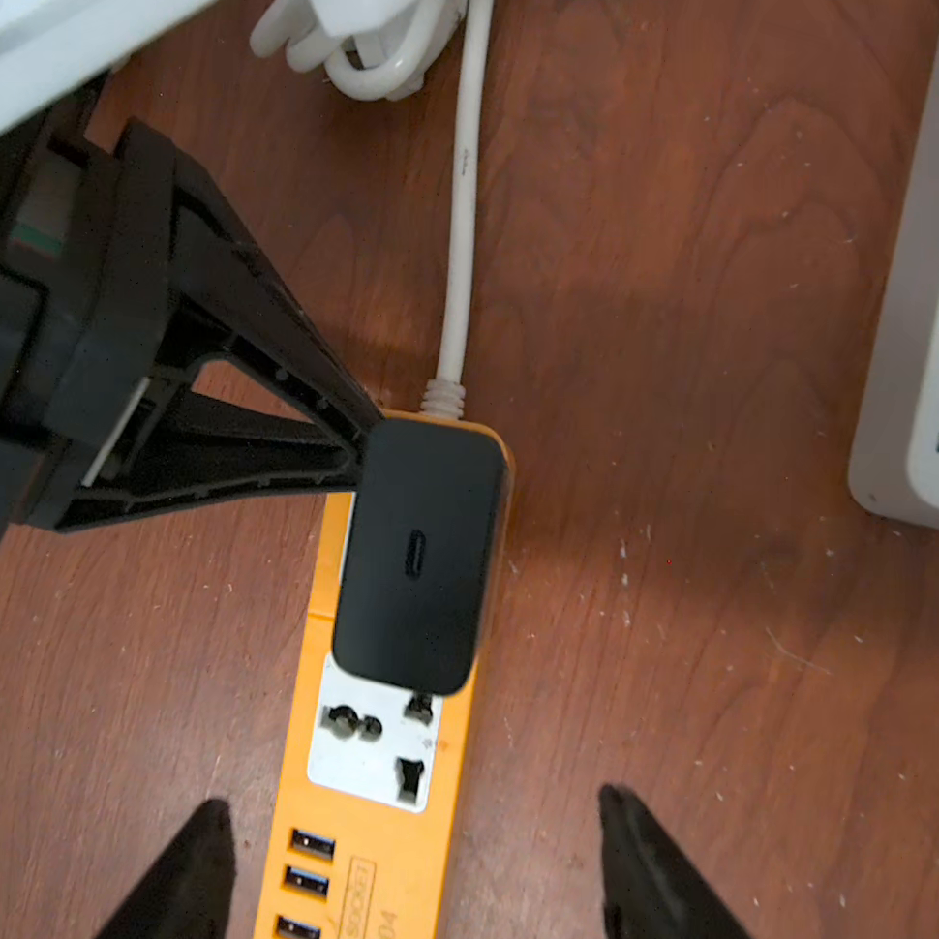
[request] How long is a straight line from the fingertips to the black plug located at <415, 562>? Give it in centimetres. Answer in a sentence.
[reply] Distance is 4.4 centimeters.
[request] Could you estimate how far the orange power strip located at <410, 904> is from the camera? Give it in centimetres. Tell me briefly.
[reply] Somewhere near 16.7 centimeters.
[request] Q: in the tool frame, how should the end effector translate to align with the orange power strip located at <410, 904>? Give it in centimetres. Answer in a sentence.
[reply] Slide 0.6 centimeters to the left and 8.0 centimeters down.
